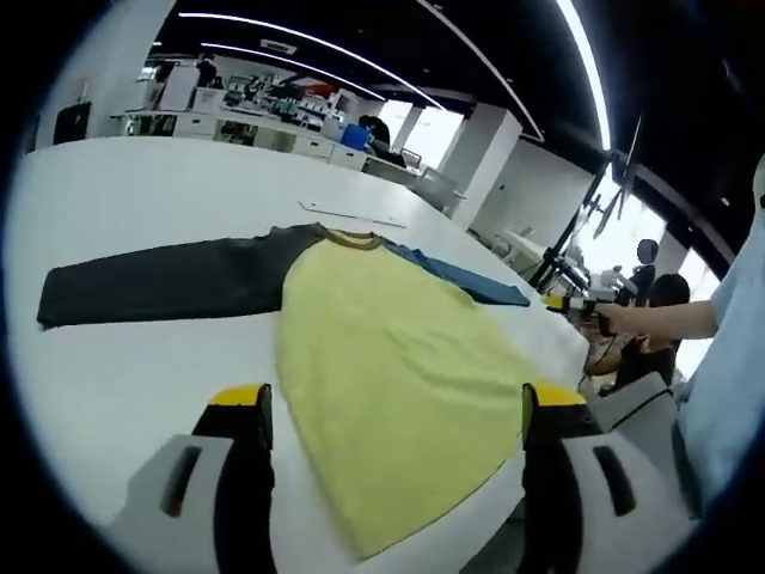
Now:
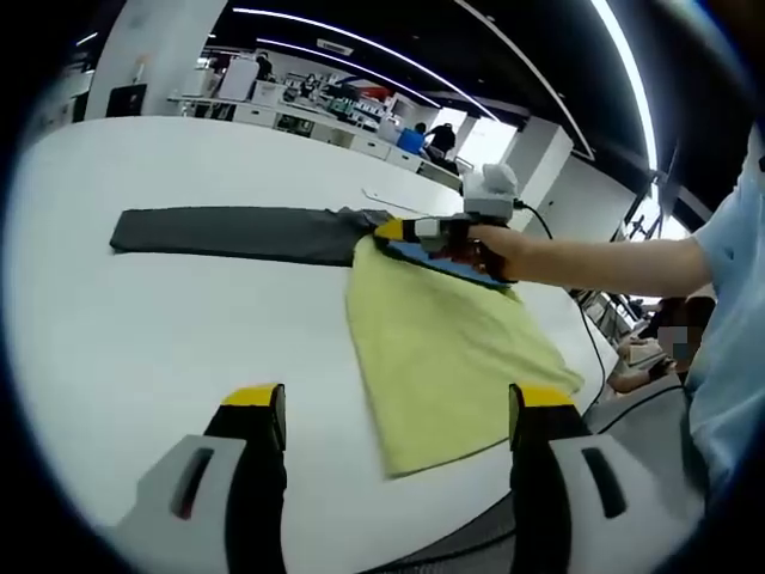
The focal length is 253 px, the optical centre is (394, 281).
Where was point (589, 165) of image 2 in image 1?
[540, 147]
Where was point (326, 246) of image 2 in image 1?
[253, 286]
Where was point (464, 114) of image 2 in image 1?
[409, 105]
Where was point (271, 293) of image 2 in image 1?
[194, 360]
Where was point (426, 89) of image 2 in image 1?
[370, 82]
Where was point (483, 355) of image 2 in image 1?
[442, 389]
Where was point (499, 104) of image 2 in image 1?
[444, 93]
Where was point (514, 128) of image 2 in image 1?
[461, 116]
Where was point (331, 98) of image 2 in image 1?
[275, 99]
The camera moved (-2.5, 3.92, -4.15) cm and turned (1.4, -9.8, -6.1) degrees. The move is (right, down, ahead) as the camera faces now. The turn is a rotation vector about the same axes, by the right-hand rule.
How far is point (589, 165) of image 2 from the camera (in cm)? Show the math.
Match in image 1: (540, 147)
Lens distortion: too large to triangulate
Depth by eye ~ 351.5 cm
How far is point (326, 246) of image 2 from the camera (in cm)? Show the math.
Match in image 1: (253, 286)
Lens distortion: too large to triangulate
Depth by eye ~ 31.2 cm
